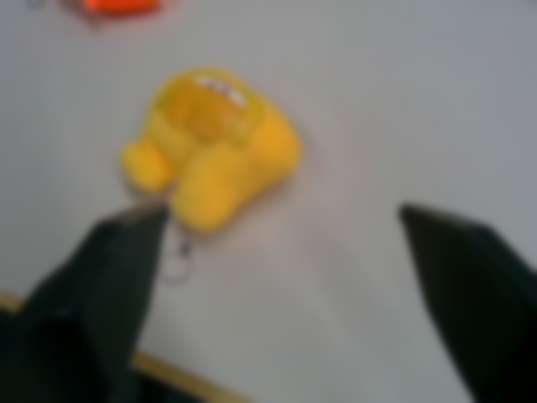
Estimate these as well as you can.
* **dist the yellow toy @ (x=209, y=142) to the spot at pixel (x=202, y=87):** 1.6 inches
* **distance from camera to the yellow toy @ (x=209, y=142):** 8.1 inches
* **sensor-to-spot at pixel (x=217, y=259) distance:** 8.9 inches
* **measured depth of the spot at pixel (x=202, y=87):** 8.5 inches
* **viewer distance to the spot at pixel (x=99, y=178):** 9.9 inches
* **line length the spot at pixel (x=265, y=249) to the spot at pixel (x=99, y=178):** 5.4 inches
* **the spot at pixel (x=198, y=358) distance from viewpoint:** 7.9 inches
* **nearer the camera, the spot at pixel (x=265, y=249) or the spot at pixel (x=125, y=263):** the spot at pixel (x=125, y=263)
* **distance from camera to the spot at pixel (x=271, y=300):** 8.5 inches
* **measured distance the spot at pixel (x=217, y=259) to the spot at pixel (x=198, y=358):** 2.5 inches
